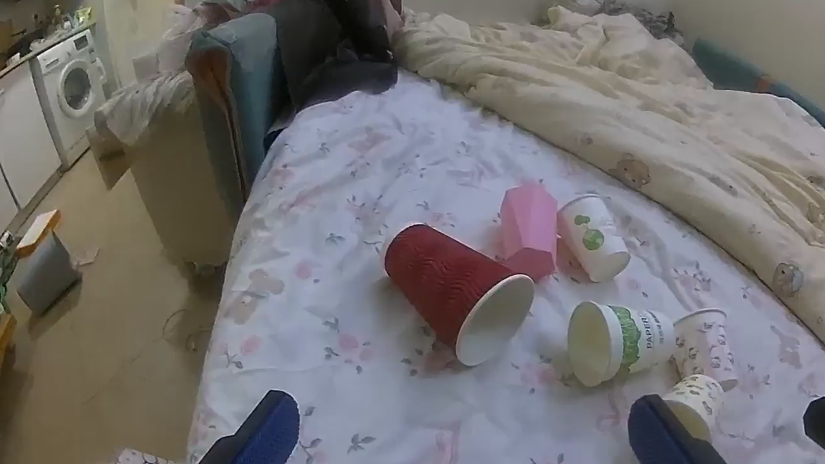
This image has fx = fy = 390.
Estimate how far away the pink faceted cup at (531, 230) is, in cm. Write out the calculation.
Physical size ≈ 5.9 cm
Edge pixels: (500, 230), (556, 231)
Size in pixels = √((556 - 500)² + (231 - 230)²) = 56 px
Depth = focal length · physical size / size in pixels = 390 · 5.9 / 56 = 41.1 cm
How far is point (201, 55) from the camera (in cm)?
33.6
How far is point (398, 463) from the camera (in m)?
0.258
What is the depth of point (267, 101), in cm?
49.0
